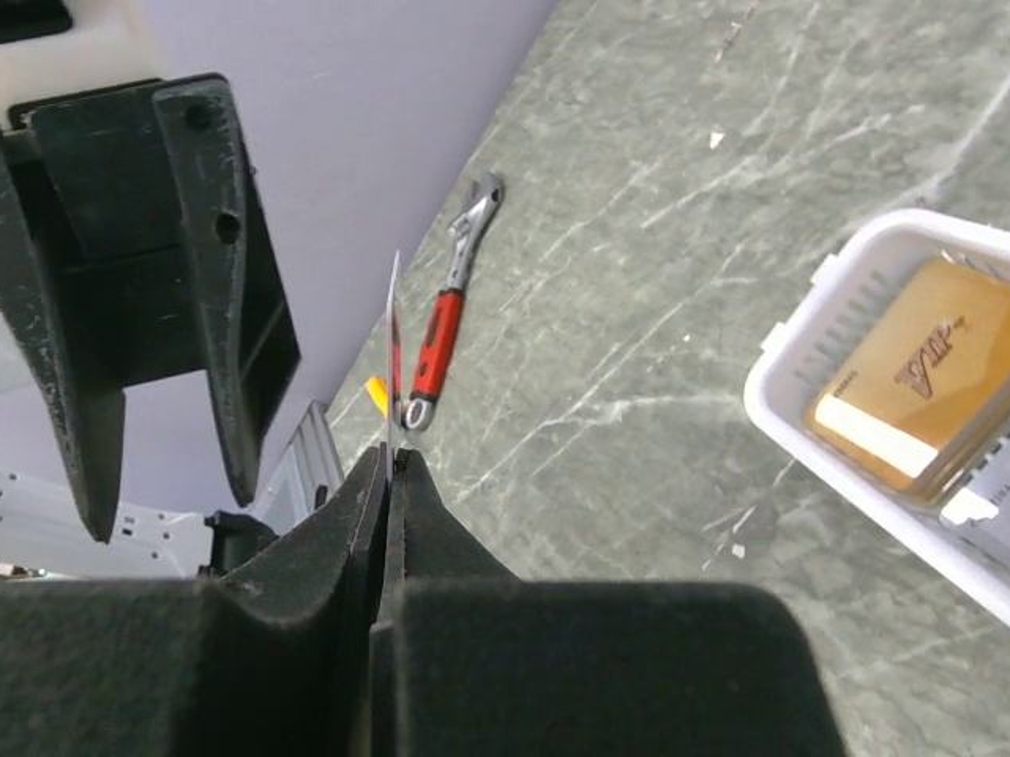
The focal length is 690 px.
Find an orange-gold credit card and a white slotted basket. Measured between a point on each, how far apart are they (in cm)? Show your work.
Orange-gold credit card: at (971, 335), depth ≈ 26.0 cm
White slotted basket: at (860, 276), depth ≈ 29.0 cm
Gap across the image ≈ 3.6 cm
Depth gap = 29.0 − 26.0 = 3.0 cm
Total distance = √(gap across the image² + depth gap²) = √(3.6² + 3.0²) = 4.7 cm
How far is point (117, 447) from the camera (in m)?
0.222
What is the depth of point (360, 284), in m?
0.801
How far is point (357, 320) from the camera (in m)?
0.821
